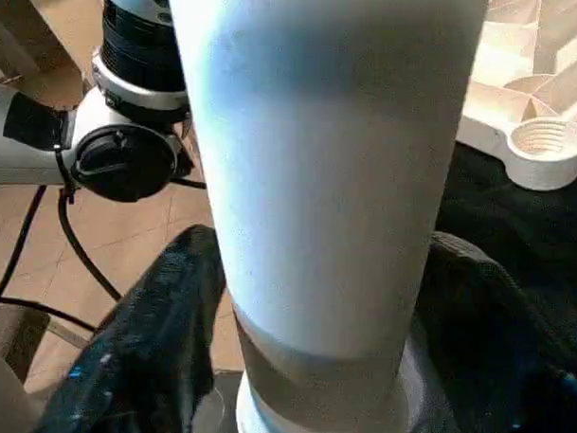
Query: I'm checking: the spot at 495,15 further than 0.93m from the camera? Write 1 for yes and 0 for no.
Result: 0
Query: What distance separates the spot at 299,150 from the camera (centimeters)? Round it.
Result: 5
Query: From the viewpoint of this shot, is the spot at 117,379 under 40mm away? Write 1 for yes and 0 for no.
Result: 0
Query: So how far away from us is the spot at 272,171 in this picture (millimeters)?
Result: 50
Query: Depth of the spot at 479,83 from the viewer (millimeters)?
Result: 341
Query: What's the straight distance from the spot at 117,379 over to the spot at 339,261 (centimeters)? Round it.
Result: 4
